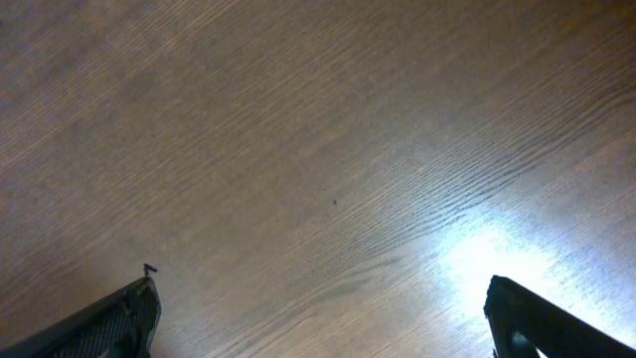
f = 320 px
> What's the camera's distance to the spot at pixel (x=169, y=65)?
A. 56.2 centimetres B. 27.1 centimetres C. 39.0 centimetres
B
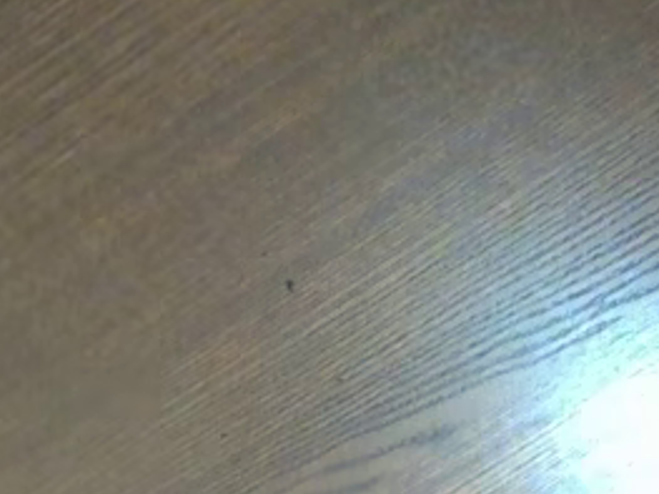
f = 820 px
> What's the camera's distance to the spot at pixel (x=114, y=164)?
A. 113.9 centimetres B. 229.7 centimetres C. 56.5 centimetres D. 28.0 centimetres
D
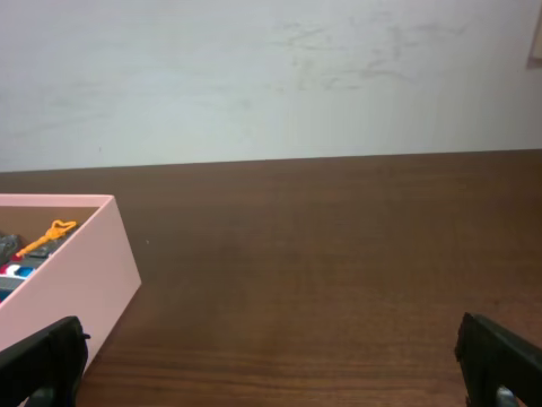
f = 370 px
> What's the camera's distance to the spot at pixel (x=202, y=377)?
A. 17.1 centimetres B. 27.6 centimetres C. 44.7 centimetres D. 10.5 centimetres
B
